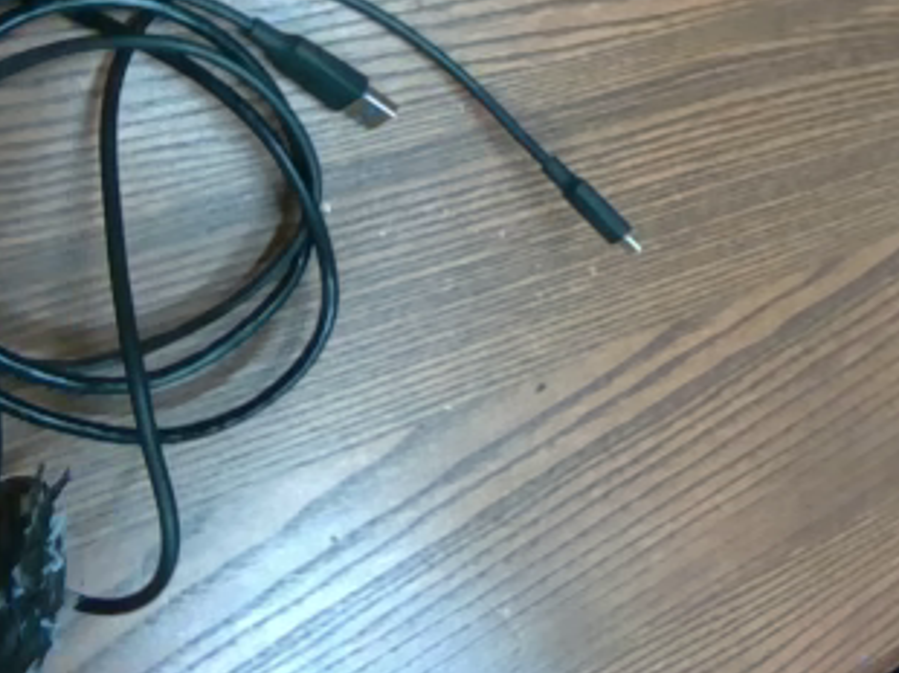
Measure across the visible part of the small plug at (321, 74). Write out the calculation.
Physical size ~ 5.0 cm
Edges: (244, 23), (387, 118)
Size in pixels = sqrt((387 - 244)**2 + (118 - 23)**2) = 172 px
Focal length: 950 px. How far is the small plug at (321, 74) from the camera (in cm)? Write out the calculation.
Depth = focal length * physical size / size in pixels = 950 * 5.0 / 172 = 27.6 cm
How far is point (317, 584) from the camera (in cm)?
30.5
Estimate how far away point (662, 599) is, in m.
0.367
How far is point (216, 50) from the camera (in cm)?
26.2
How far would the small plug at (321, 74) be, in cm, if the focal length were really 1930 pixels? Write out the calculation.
Depth = focal length * physical size / size in pixels = 1930 * 5.0 / 172 = 56.1 cm
